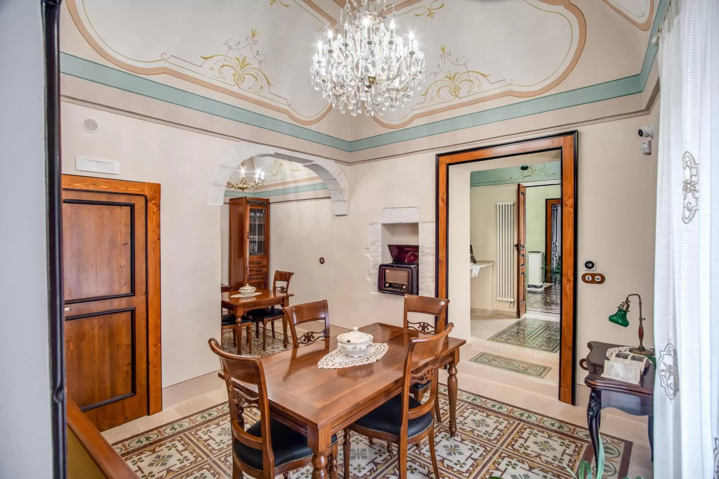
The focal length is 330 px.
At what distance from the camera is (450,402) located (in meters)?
2.46

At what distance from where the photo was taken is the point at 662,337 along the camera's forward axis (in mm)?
1296

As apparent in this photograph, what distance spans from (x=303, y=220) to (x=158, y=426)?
3.52m

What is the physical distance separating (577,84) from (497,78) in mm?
725

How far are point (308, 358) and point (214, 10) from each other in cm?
295

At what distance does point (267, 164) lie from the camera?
21.2 feet

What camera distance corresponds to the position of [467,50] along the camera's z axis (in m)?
3.34

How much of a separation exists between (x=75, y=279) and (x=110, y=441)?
1.23m

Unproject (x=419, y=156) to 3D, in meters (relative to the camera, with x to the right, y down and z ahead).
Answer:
(0.73, -1.00, 4.06)

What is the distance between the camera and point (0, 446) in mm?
358

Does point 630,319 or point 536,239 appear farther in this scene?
point 536,239

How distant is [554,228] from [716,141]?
899 cm

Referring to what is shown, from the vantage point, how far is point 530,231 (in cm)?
877

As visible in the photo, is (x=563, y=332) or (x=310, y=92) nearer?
(x=563, y=332)

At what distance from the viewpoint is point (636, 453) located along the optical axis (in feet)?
7.60

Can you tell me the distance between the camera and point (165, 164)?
295 centimetres

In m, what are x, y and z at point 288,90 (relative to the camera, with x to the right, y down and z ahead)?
(-0.81, -1.71, 3.84)

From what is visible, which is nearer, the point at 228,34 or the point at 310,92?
the point at 228,34

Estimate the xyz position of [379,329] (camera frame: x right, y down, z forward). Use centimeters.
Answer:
(17, 76, 282)

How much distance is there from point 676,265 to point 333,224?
4.17 m

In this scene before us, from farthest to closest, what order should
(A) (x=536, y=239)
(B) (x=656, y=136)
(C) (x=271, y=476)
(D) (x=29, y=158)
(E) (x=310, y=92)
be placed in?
1. (A) (x=536, y=239)
2. (E) (x=310, y=92)
3. (B) (x=656, y=136)
4. (C) (x=271, y=476)
5. (D) (x=29, y=158)

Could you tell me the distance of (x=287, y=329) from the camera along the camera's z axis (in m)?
4.86

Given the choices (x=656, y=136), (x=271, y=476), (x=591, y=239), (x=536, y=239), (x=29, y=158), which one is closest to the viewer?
(x=29, y=158)
